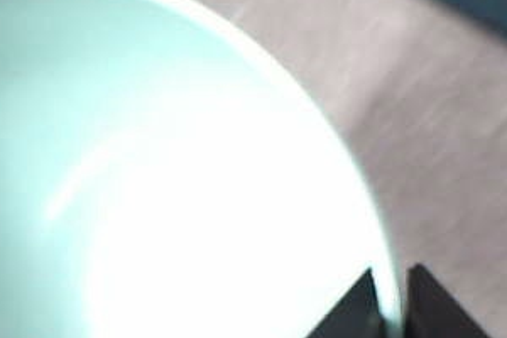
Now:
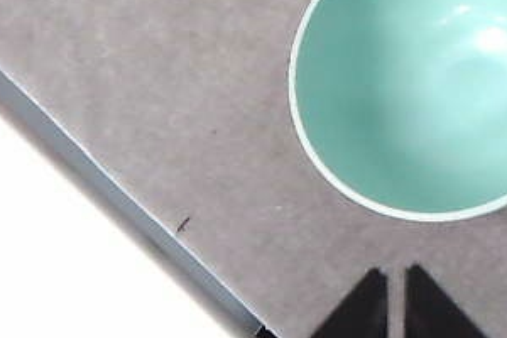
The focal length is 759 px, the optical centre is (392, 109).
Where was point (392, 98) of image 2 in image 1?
hidden
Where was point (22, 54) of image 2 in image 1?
out of view
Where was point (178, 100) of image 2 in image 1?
out of view
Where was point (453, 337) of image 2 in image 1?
on the gripper
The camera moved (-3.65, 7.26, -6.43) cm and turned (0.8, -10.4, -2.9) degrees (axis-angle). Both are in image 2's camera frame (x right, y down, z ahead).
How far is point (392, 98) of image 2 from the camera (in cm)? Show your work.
In image 1: hidden, so can't triangulate
Estimated depth: about 33.1 cm
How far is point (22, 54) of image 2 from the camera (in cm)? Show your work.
In image 1: out of view, so can't triangulate
Estimated depth: about 42.3 cm
